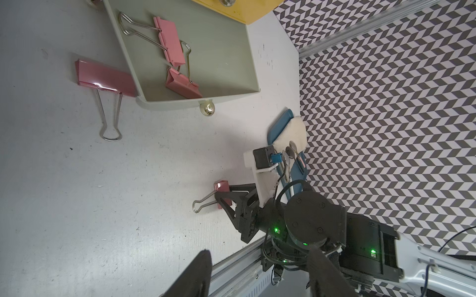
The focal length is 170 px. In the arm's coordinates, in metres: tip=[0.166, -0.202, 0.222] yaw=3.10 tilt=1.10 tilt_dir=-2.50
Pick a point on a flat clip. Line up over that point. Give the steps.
Flat clip: pixel (168, 41)
Where the gripper would land: (251, 253)
Error right in the image ≈ 0.032 m, ignoring height (the point only appears left of the landing spot because of the viewpoint)
Error up in the image ≈ 0.226 m
Image right, in the arm's axes = (cos(yaw), sin(yaw)) = (cos(3.10), sin(3.10)) = (-0.999, 0.042)
Image up, in the arm's axes = (-sin(yaw), cos(yaw)) = (-0.042, -0.999)
Move = error right × image right + error up × image up = 0.032 × (-0.999, 0.042) + 0.226 × (-0.042, -0.999) = (-0.041, -0.224) m
Target = tip + move = (0.166, -0.202) + (-0.041, -0.224) = (0.125, -0.426) m
Length of the move = √((-0.041)² + (-0.224)²) = 0.228 m
Already lined up (within 0.02 m)? 0.228 ≥ 0.02, so no
